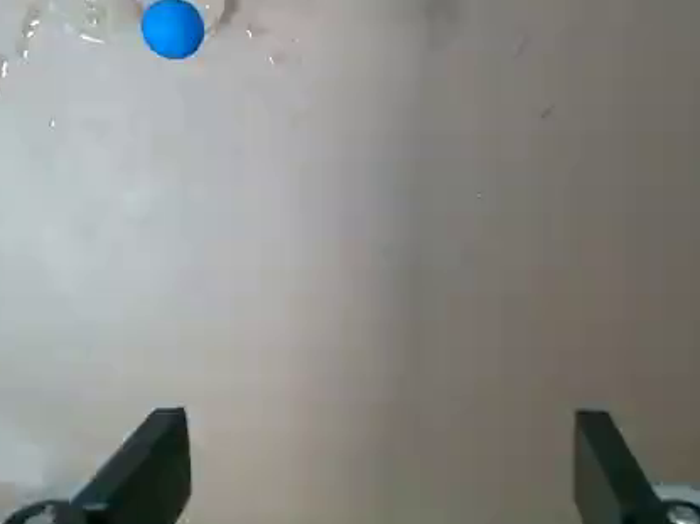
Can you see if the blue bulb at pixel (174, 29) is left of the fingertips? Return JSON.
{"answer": true}
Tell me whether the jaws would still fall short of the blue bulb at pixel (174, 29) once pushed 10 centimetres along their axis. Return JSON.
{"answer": true}
